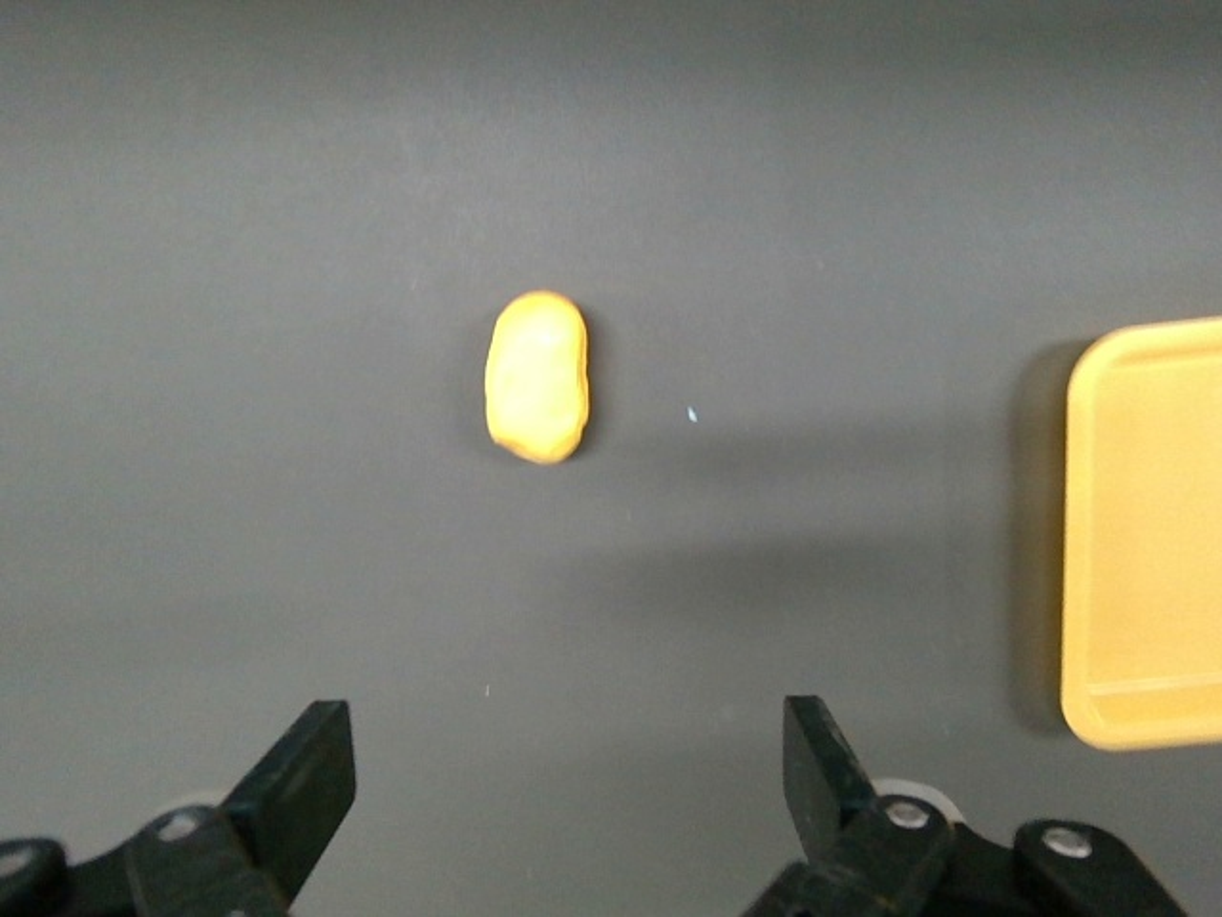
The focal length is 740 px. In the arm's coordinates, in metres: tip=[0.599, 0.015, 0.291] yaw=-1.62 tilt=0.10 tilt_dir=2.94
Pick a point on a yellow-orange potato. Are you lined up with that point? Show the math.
Yellow-orange potato: pixel (537, 375)
Where the gripper would land: (607, 478)
Error right in the picture ≈ -0.035 m
Error up in the picture ≈ 0.066 m
Picture right, in the arm's axes = (cos(yaw), sin(yaw)) = (cos(-1.62), sin(-1.62)) = (-0.049, -0.999)
Picture up, in the arm's axes = (-sin(yaw), cos(yaw)) = (0.999, -0.049)
Move = error right × picture right + error up × picture up = -0.035 × (-0.049, -0.999) + 0.066 × (0.999, -0.049) = (0.068, 0.032) m
Goal = tip + move = (0.599, 0.015) + (0.068, 0.032) = (0.667, 0.047) m
Distance to move = √(0.068² + 0.032²) = 0.075 m
Lined up (within 0.02 m)? 0.075 ≥ 0.02, so no
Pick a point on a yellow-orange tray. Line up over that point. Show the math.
Yellow-orange tray: pixel (1146, 537)
Where the gripper would land: (607, 478)
Error right in the picture ≈ 0.335 m
Error up in the picture ≈ -0.043 m
Picture right, in the arm's axes = (cos(yaw), sin(yaw)) = (cos(-1.62), sin(-1.62)) = (-0.049, -0.999)
Picture up, in the arm's axes = (-sin(yaw), cos(yaw)) = (0.999, -0.049)
Move = error right × picture right + error up × picture up = 0.335 × (-0.049, -0.999) + (-0.043) × (0.999, -0.049) = (-0.059, -0.333) m
Goal = tip + move = (0.599, 0.015) + (-0.059, -0.333) = (0.540, -0.318) m
Distance to move = √((-0.059)² + (-0.333)²) = 0.338 m
Lined up to begin with (within 0.02 m)? 0.338 ≥ 0.02, so no
